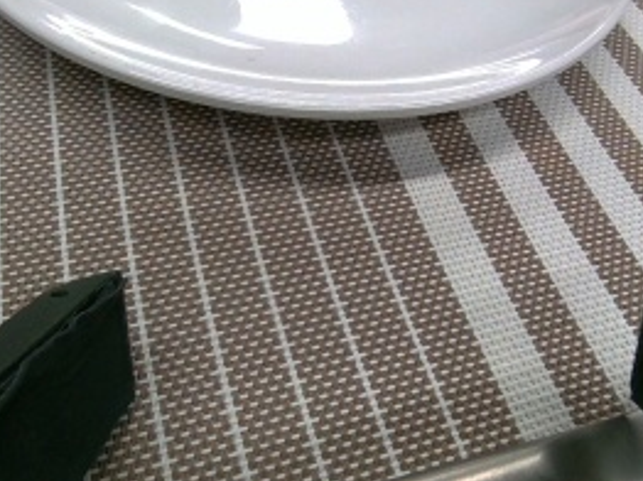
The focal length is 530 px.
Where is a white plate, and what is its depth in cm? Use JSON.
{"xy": [303, 42], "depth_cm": 14.3}
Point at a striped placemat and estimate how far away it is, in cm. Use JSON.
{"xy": [388, 268], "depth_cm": 11.5}
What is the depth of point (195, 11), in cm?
14.4
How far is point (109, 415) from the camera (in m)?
0.077
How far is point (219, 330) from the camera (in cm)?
10.4
